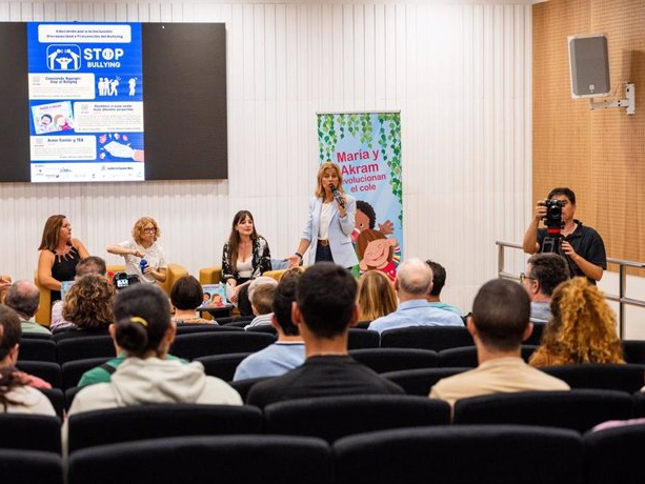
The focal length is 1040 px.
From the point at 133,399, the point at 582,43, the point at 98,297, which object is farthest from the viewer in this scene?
the point at 582,43

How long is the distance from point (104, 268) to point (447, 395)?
15.9ft

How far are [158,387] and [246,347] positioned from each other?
1.86 m

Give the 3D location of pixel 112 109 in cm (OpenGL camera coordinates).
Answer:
(-215, 135, -1065)

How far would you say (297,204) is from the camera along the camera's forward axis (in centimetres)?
1126

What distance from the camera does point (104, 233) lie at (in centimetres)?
1078

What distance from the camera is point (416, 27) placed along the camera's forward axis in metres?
11.4

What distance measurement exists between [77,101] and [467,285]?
4726mm

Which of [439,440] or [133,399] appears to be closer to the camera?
[439,440]

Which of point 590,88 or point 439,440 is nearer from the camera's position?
point 439,440

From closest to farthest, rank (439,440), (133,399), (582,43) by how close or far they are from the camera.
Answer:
(439,440), (133,399), (582,43)

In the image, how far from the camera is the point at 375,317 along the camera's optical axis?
20.9ft

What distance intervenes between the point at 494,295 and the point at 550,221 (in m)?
4.63

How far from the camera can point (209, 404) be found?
9.31ft

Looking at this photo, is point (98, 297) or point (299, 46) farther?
point (299, 46)

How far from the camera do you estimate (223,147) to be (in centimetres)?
1093

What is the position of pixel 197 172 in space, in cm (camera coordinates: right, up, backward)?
(-131, 73, -1089)

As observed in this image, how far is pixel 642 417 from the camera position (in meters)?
3.05

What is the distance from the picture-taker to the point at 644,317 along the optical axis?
9553mm

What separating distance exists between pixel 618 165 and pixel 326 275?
7.17 m

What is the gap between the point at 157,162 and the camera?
35.5ft

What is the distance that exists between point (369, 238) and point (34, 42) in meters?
4.00

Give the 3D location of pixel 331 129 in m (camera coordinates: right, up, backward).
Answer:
(0.10, 1.19, -11.09)
